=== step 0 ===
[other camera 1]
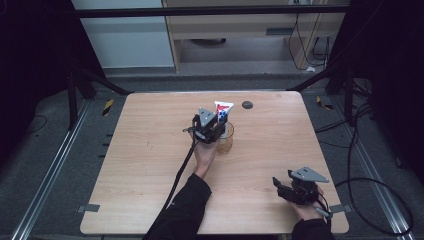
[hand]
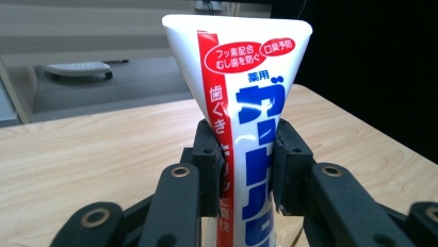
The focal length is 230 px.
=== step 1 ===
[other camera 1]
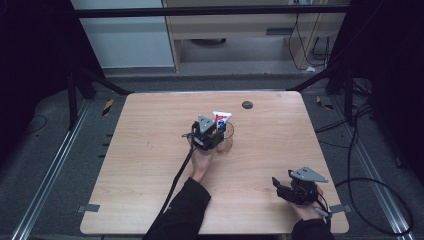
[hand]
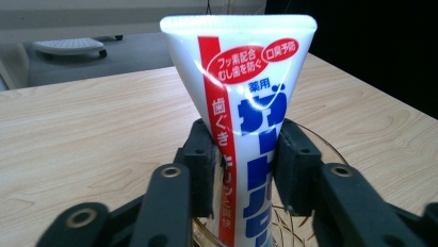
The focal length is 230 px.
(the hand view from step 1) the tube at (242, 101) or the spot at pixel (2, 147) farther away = spot at pixel (2, 147)
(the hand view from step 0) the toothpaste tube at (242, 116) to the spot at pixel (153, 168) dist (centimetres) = 20.8
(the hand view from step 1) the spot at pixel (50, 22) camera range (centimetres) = 100.6
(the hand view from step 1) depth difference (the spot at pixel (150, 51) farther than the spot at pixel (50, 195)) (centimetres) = 161.8
